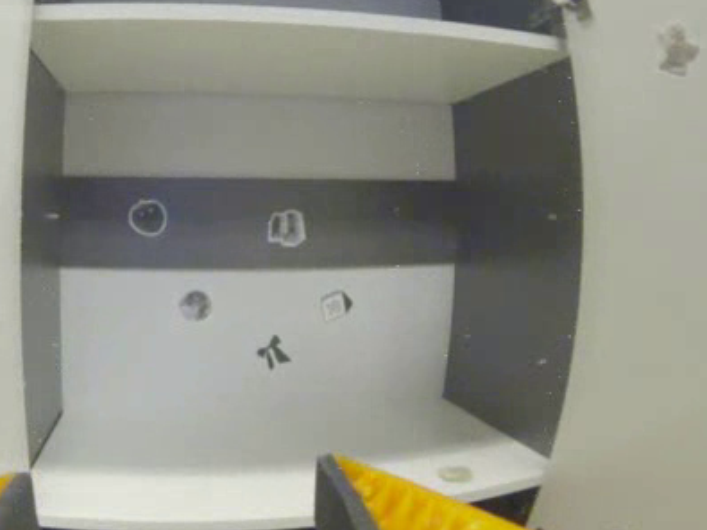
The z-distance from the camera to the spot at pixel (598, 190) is 0.487 metres.
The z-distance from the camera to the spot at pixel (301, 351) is 0.723 metres.
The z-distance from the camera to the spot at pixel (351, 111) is 0.712 metres.
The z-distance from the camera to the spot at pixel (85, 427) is 0.607 metres.
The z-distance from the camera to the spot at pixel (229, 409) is 0.700 metres.
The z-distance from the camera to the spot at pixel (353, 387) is 0.756 metres.
